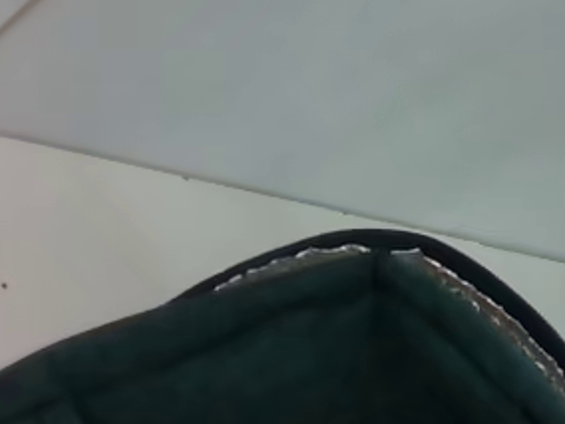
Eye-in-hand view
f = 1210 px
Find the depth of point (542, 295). ~792 mm
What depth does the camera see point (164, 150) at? ~521 mm
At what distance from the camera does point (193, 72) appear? ~478 mm
